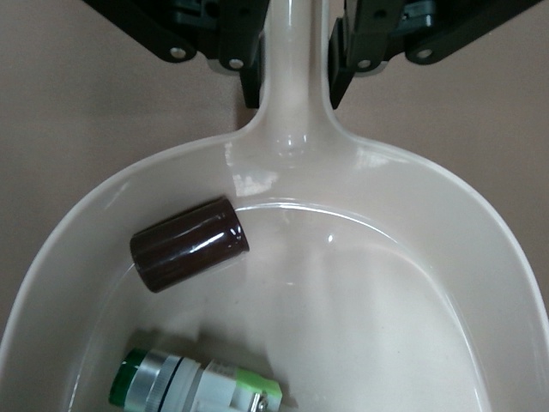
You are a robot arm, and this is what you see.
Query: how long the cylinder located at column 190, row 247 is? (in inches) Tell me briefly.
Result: I'd guess 2.3 inches.
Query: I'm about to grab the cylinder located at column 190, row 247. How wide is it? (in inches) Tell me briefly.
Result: My estimate is 1.3 inches.
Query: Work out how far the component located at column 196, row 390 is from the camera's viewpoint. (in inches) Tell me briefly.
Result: Close to 6.3 inches.
